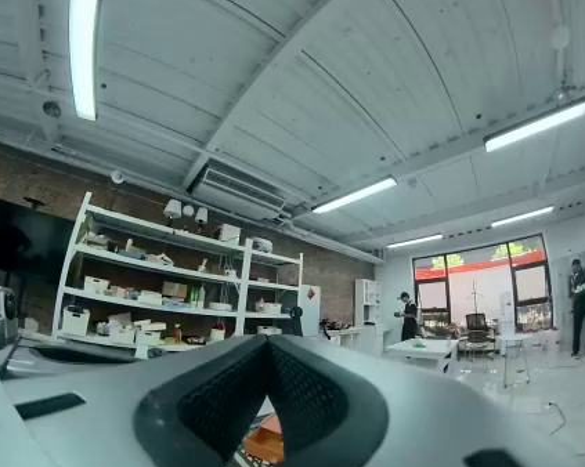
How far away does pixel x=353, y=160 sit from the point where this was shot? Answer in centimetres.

251.1 centimetres or so.

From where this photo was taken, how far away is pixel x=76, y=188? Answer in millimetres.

1842 millimetres from the camera.

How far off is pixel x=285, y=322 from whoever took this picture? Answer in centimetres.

It's roughly 327.3 centimetres from the lens.

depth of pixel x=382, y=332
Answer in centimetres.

Its depth is about 473.6 centimetres.

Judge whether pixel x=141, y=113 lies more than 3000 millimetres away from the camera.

nope

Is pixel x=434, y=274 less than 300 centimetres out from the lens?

nope

